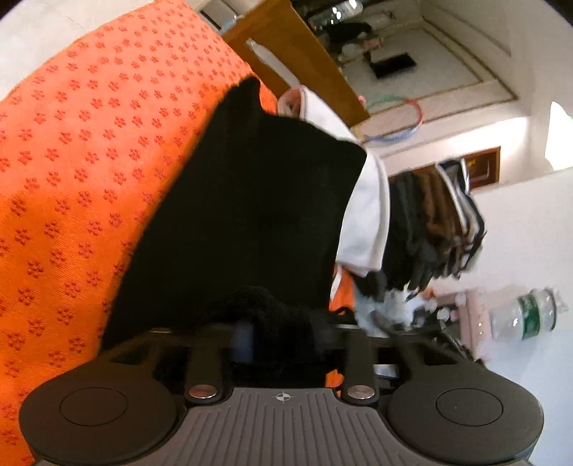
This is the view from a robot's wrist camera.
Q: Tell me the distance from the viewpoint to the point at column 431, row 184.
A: ~49.8 centimeters
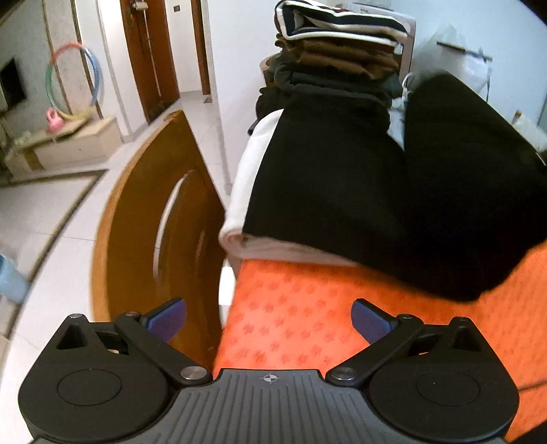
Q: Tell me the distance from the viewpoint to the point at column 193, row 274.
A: ~41.6 centimeters
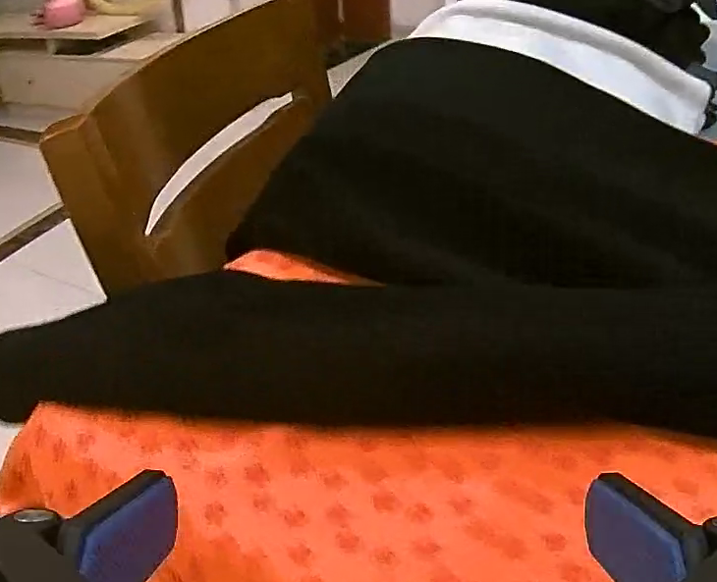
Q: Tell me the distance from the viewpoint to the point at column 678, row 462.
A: ~32.2 centimeters
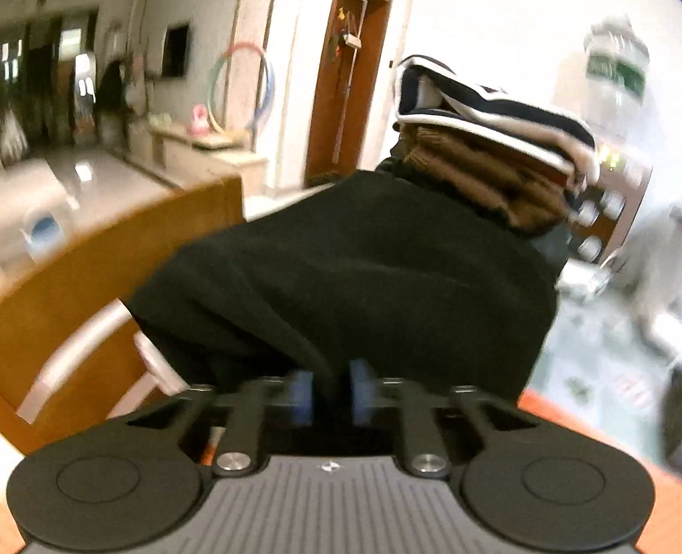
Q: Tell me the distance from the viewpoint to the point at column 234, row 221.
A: ~43.0 centimeters
